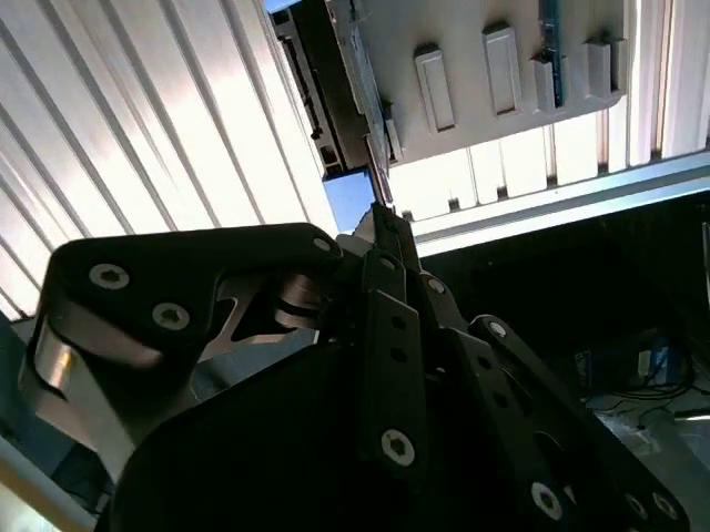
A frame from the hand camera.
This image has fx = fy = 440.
Looking through the camera, the spot at pixel <619, 22> is about twenty-eight centimetres away.
The 3D distance between the disk located at <324, 94> and the spot at pixel <325, 166> comes to three centimetres.
When the spot at pixel <397, 419> and the spot at pixel <325, 166> are compared by distance to the camera, the closer is the spot at pixel <397, 419>.
